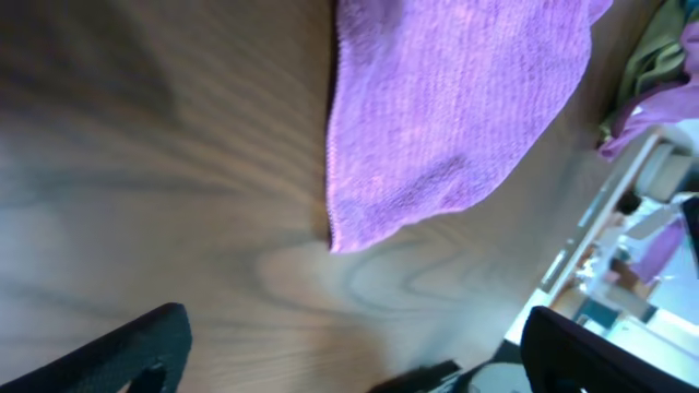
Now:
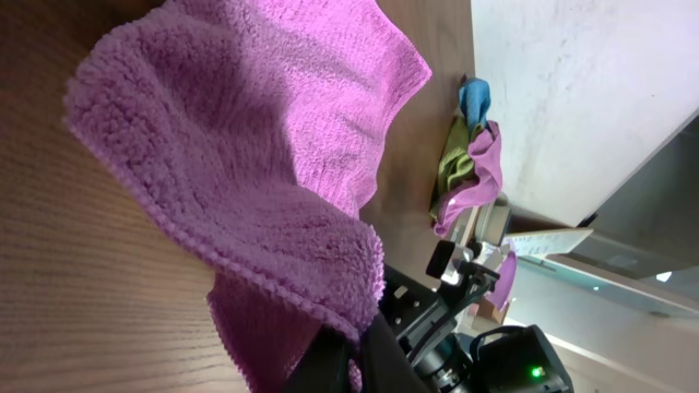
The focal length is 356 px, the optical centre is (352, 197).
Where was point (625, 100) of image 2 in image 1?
out of view
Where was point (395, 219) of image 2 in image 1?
[565, 114]
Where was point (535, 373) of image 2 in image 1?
out of view
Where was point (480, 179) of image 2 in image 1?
[690, 79]
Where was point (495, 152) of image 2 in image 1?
out of view
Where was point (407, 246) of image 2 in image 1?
[566, 159]
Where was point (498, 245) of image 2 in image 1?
[666, 202]
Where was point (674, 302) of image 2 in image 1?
out of view
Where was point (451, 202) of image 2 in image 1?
[636, 111]
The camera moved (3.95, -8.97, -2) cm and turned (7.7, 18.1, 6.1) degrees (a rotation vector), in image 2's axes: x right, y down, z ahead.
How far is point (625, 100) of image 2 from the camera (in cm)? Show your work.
Match in image 1: out of view, so can't triangulate
Estimated depth ~ 64.1 cm
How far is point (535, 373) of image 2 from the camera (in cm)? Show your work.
Match in image 1: out of view, so can't triangulate
Estimated depth ~ 28.7 cm
